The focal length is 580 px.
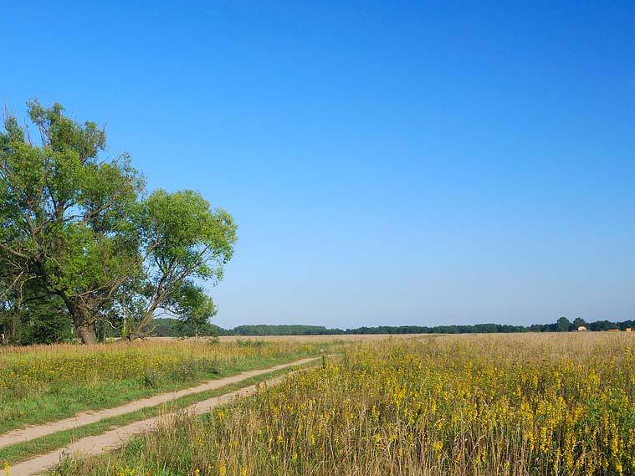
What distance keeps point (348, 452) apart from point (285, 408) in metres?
2.49

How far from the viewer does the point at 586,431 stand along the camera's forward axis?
24.1 ft

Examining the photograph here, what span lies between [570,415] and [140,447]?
20.2ft

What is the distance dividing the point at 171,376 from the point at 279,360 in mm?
10721

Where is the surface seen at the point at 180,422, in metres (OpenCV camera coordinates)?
(-2.25, 3.03, 9.44)

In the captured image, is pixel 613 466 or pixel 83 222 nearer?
pixel 613 466

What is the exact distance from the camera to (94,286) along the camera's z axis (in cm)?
3449

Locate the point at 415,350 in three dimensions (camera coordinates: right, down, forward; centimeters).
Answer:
(356, 410, 2153)

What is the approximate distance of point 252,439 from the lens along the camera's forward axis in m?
7.78

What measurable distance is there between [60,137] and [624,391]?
112ft

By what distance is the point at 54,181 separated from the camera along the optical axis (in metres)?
31.6

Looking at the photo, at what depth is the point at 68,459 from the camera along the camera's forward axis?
25.4ft

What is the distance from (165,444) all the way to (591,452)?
18.3ft

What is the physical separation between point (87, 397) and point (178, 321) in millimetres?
31296

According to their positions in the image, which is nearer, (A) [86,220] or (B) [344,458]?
(B) [344,458]

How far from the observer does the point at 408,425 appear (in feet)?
25.9

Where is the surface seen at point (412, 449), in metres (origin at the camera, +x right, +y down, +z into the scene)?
(1.22, 2.74, 7.59)

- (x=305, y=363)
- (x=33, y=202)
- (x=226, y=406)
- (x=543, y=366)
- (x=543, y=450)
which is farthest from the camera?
(x=33, y=202)

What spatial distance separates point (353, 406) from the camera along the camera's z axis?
9.23m

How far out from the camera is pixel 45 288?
114 feet

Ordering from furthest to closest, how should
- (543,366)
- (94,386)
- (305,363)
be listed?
1. (305,363)
2. (94,386)
3. (543,366)

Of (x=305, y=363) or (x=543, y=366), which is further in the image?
(x=305, y=363)

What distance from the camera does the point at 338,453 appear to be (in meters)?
7.23
